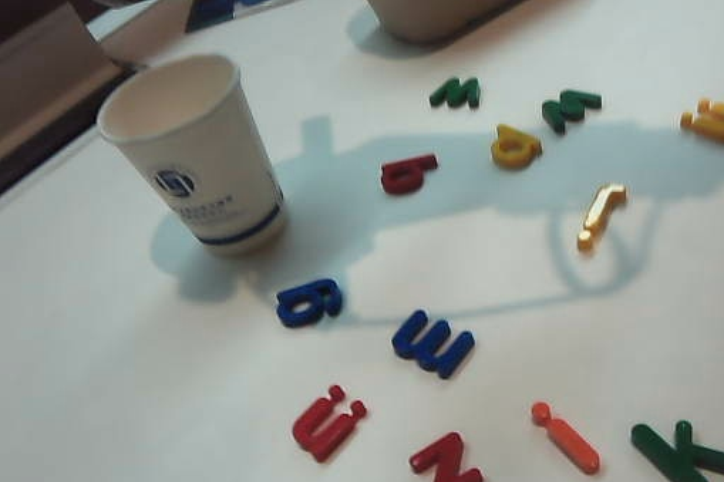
- width of the cup in scene: 63 millimeters.
- lens-to-cup distance: 300 millimeters.
